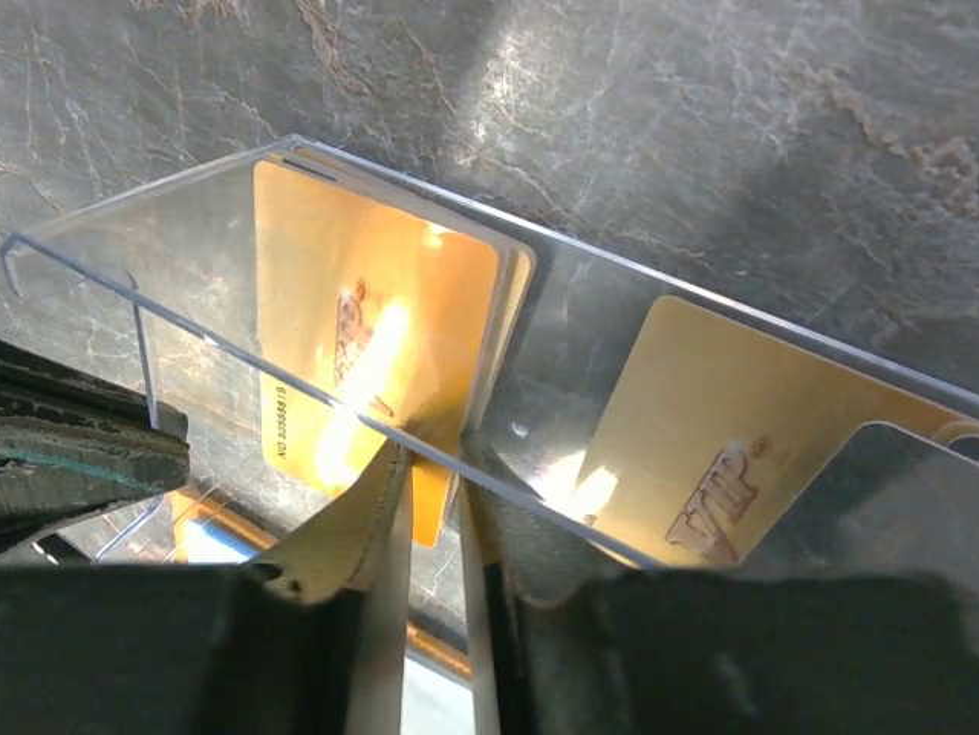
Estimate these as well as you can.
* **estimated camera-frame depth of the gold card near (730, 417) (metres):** 0.122
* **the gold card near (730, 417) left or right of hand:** right
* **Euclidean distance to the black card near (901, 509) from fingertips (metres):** 0.089
